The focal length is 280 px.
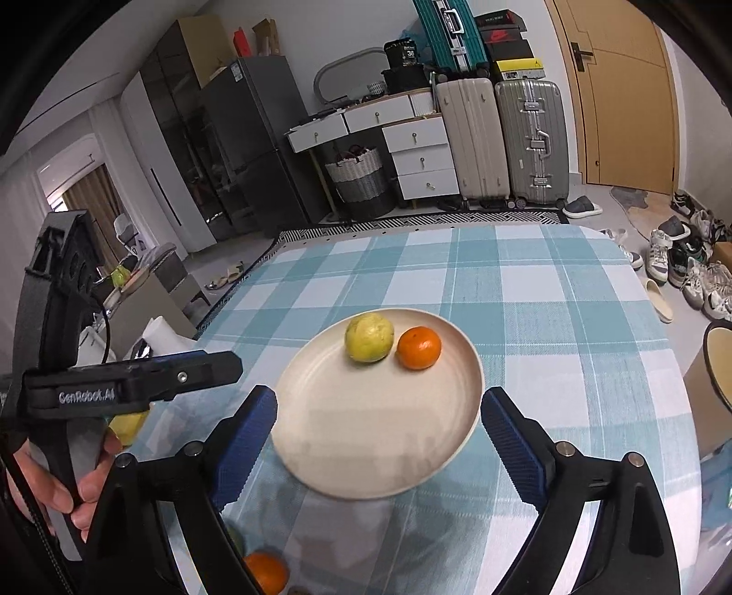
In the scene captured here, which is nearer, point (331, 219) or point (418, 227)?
point (418, 227)

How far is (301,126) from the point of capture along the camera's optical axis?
1350 mm

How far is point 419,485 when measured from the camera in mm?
180

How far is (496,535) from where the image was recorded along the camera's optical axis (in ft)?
0.44

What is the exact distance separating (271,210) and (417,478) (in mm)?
2092

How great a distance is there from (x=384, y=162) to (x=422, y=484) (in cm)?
178.4

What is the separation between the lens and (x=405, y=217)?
5.223ft

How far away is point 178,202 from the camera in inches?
85.55

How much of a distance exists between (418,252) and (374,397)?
245 mm

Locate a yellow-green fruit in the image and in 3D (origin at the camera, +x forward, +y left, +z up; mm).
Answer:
(368,338), at (253, 9, -19)

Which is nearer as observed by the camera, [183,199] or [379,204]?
[379,204]

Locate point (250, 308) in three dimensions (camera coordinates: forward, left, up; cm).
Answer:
(44.1, 21.7, 1.5)

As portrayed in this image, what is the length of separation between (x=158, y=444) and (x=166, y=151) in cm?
286.6

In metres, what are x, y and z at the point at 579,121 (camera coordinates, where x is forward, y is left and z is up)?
(1.122, -1.291, 1.259)

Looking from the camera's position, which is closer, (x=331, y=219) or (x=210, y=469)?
(x=210, y=469)

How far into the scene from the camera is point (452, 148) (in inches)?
49.10

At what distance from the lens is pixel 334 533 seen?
16.4cm

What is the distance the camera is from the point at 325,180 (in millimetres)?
1754

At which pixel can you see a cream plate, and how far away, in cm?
(380,440), 21.5 cm
